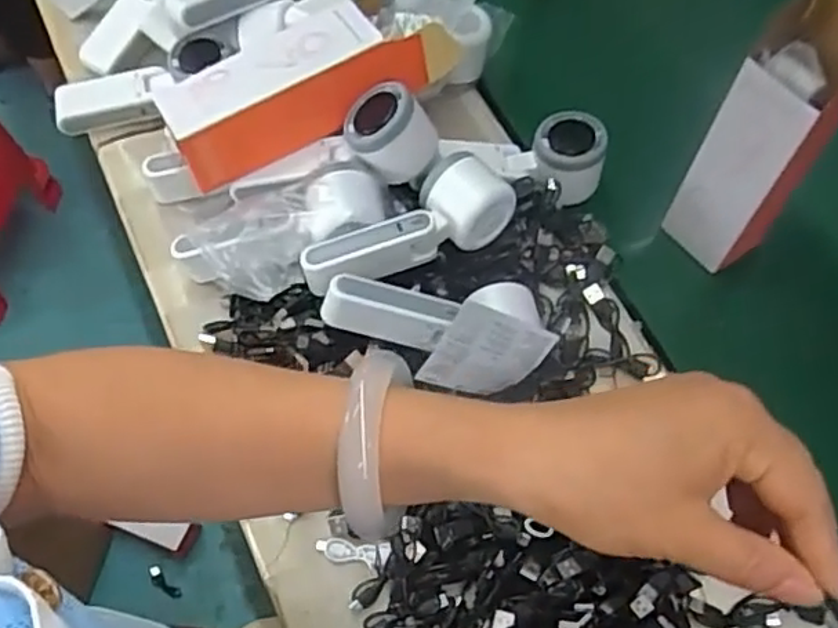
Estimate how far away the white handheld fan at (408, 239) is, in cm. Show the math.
Endpoints: (318, 296), (502, 177)
Real span ≈ 16.7 cm
Span in pixels = sqrt((502 - 318)^2 + (296 - 177)^2) = 219 px
Focal length ≈ 780 px
Depth = focal length * real span / span in pixels = 780 * 16.7 / 219 = 59.5 cm
